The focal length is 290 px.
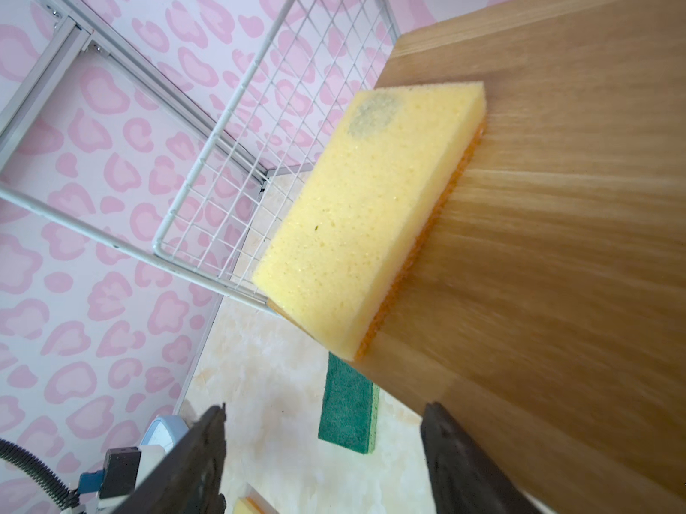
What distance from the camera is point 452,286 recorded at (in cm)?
10.5

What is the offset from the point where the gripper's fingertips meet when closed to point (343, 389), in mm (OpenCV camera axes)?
(8, 107, 273)

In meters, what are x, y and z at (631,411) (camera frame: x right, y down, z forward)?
(0.066, 0.033, 0.071)

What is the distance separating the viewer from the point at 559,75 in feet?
0.380

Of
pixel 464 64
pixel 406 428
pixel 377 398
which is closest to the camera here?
pixel 464 64

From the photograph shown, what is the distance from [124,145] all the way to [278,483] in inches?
23.43

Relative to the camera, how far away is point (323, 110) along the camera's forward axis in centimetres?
49.4

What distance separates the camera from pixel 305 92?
0.472m

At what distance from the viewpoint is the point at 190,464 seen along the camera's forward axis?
6.8 centimetres

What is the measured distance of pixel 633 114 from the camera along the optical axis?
9.7cm

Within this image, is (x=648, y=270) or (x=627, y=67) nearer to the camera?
(x=648, y=270)

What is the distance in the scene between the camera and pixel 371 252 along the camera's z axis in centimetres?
10.7

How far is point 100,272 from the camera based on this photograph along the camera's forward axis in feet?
1.638

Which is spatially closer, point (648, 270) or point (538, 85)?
point (648, 270)

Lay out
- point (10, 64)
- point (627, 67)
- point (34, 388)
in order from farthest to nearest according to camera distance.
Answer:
point (34, 388)
point (10, 64)
point (627, 67)

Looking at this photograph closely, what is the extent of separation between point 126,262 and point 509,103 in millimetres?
642

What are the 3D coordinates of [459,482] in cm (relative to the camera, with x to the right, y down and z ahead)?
(2.8, 5.1, 7.1)

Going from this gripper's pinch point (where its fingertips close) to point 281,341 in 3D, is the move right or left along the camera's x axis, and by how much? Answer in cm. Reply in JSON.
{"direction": "left", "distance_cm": 9.5}

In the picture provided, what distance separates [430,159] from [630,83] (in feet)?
0.211

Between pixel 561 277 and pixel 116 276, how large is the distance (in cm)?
66.0

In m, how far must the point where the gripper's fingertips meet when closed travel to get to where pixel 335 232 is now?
0.066

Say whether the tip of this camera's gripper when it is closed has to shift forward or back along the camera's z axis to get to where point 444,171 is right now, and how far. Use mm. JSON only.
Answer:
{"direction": "forward", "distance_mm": 19}

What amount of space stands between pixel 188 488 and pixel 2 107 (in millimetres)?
620

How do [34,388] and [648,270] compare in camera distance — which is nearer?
[648,270]

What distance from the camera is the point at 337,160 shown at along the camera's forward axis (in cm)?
13.6

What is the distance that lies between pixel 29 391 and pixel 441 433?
66.9 cm

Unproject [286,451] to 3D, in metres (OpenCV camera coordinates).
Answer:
(-0.081, 0.255, 0.398)
